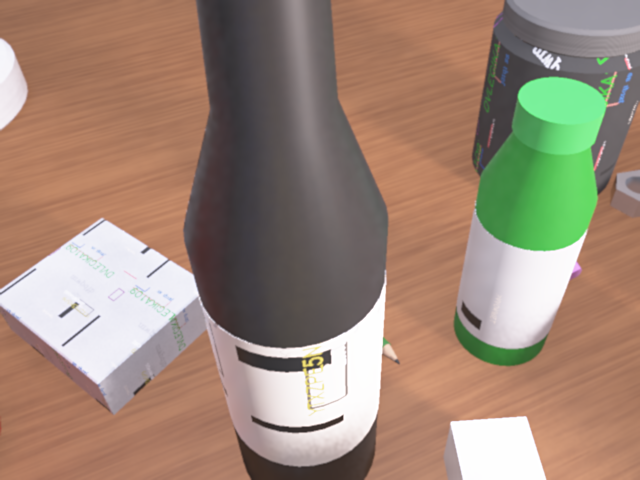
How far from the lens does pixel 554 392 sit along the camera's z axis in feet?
0.976

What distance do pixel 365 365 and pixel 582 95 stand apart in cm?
12.5

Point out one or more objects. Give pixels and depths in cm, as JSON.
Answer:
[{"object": "box", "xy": [105, 312], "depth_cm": 30.4}]

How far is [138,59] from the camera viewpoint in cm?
52.9

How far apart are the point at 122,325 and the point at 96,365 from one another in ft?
0.075

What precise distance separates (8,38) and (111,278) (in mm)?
357

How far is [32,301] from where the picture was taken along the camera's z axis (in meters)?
0.311

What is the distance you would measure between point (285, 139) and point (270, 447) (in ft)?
0.420

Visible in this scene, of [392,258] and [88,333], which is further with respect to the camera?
[392,258]

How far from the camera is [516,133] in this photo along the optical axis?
23.4 centimetres

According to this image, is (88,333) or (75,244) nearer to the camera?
(88,333)

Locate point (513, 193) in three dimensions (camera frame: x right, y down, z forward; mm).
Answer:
(74, -18, 242)

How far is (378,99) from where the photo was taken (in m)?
0.474

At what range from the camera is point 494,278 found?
0.887 feet

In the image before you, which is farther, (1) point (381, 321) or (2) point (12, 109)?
(2) point (12, 109)

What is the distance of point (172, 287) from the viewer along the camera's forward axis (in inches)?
12.36

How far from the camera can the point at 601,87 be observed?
0.320 metres

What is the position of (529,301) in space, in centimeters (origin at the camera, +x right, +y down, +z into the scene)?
(9.0, 2.6, 27.3)
